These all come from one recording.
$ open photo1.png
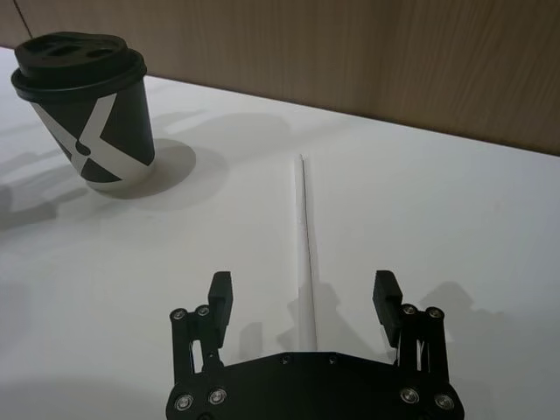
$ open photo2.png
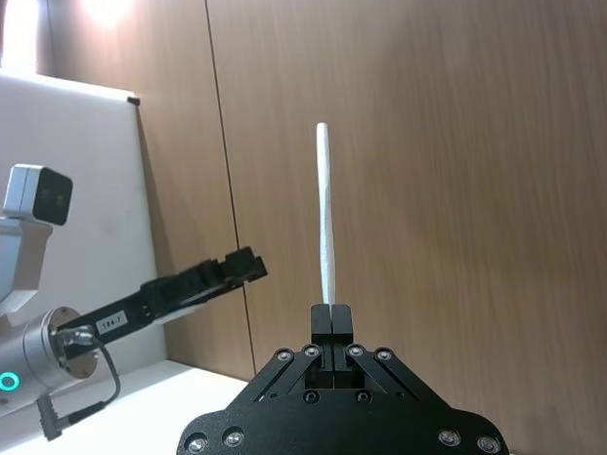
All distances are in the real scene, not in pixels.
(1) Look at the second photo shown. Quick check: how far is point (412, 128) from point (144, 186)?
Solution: 74.0 centimetres
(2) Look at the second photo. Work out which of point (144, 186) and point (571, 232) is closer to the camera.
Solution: point (571, 232)
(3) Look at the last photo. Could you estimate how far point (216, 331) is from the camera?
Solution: 81.7 centimetres
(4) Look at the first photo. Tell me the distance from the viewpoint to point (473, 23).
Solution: 29.2 centimetres
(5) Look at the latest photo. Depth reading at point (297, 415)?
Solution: 10.8 centimetres
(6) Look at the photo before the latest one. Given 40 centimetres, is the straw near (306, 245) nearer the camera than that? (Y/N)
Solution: Y
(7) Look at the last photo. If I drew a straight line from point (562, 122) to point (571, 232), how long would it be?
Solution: 10.4 centimetres
